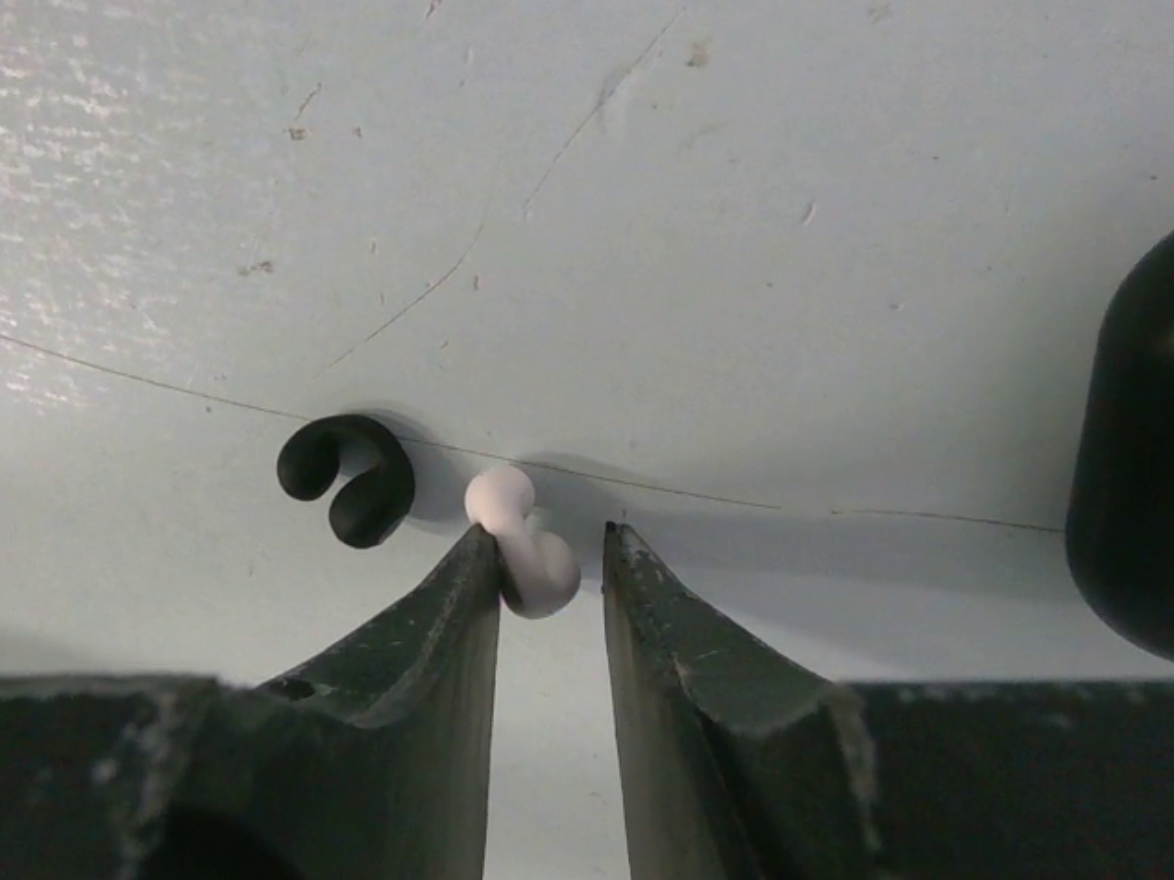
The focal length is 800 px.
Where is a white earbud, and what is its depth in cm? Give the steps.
Location: (500, 494)
Endpoints: (492, 470), (554, 610)
Size in the image = sqrt((554 - 492)^2 + (610 - 470)^2) = 153 px
True size ≈ 2.8 cm
Distance = focal length * true size / size in the image = 800 * 2.8 / 153 = 14.6 cm
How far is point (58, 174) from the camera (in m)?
0.144
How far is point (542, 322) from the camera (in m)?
0.133
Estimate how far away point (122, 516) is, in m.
0.187
